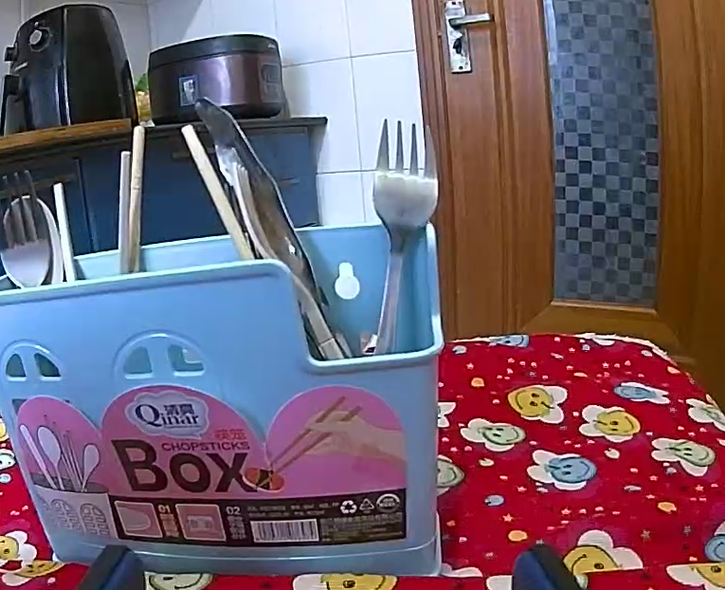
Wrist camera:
[request] how far behind the surface at column 318, row 230, depth-wise, is the surface at column 357, row 170? No need to be exact.
[reply] Close to 4 feet.
[request] What's nearer the camera in this picture, the surface at column 700, row 273 or the surface at column 321, row 69?
[reply] The nearer one is the surface at column 700, row 273.
[request] Report the depth value at the surface at column 572, row 28. No need to be exact.
[reply] It's roughly 4 feet from the lens.
[request] Does the surface at column 382, row 4 appear closer to the camera than the surface at column 63, row 307 in this picture? True or false?
[reply] False.
[request] how far is the surface at column 357, row 170 from the surface at column 572, row 28 in real life
No need to be exact.
[reply] Best guess: 2 feet.
